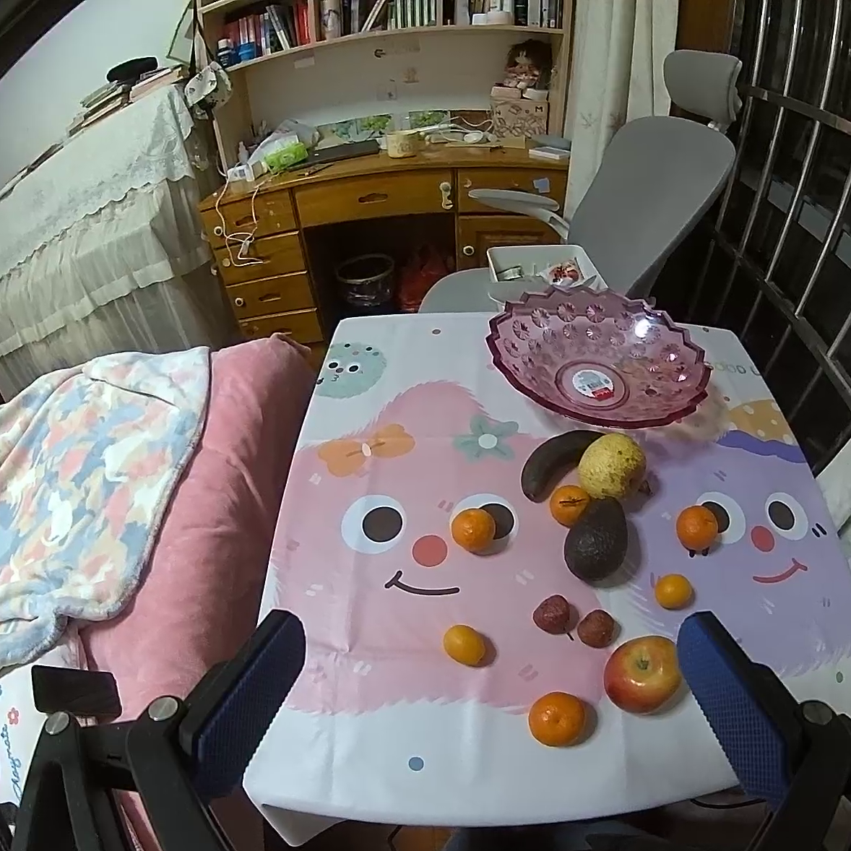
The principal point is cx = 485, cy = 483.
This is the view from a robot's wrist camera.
Operator: Give the 3D coordinates of the apple relative to the camera origin, in centimetres, with the axis convention x forward, y left, z up.
Robot: (31.0, -12.1, -14.4)
Operator: What translation vector, in centimetres, points from the camera to the avocado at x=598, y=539? Axes: x forward, y left, z up.
Robot: (37.7, -9.7, -4.3)
